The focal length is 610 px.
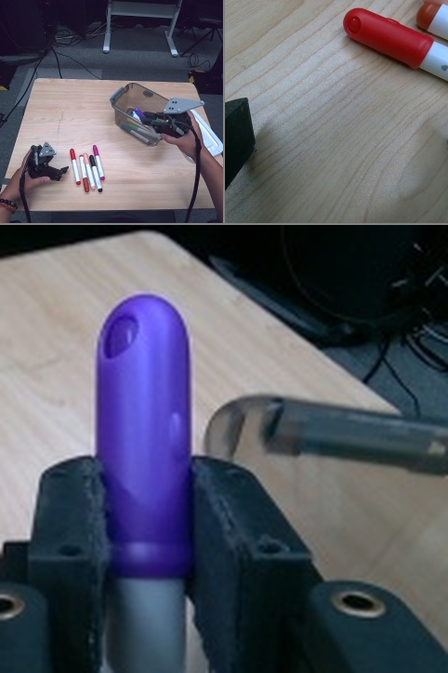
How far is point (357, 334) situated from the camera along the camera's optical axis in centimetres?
187.4

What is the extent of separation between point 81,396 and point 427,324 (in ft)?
5.821

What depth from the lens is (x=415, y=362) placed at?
1.907m

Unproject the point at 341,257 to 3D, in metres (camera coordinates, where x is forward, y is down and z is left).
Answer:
(1.675, -0.496, -0.290)

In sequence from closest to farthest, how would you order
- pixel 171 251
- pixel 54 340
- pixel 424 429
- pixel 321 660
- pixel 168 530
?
pixel 321 660 < pixel 168 530 < pixel 424 429 < pixel 54 340 < pixel 171 251

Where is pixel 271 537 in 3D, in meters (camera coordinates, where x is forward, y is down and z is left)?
(0.081, 0.011, -0.006)

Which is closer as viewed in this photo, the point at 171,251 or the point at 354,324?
the point at 171,251

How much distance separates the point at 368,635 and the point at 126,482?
49mm

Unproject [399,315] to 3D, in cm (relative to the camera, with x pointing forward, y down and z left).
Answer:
(191.8, -38.8, -49.3)

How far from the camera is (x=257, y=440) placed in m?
0.293

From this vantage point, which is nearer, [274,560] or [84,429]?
[274,560]

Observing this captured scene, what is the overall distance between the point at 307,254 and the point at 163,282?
1167 millimetres

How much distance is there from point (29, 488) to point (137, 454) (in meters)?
0.293

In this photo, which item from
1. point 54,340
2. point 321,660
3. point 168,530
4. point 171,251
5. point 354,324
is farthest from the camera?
point 354,324

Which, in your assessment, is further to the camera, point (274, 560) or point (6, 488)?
point (6, 488)

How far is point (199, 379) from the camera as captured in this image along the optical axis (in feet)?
1.640

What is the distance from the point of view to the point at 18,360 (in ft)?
1.505

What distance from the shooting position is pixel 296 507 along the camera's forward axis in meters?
0.329

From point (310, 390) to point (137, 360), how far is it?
42.6 centimetres

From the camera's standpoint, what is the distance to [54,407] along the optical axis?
1.418 feet

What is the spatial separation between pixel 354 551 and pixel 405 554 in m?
0.025

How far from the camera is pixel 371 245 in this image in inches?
65.22

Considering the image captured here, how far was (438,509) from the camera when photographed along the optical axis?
0.333 m
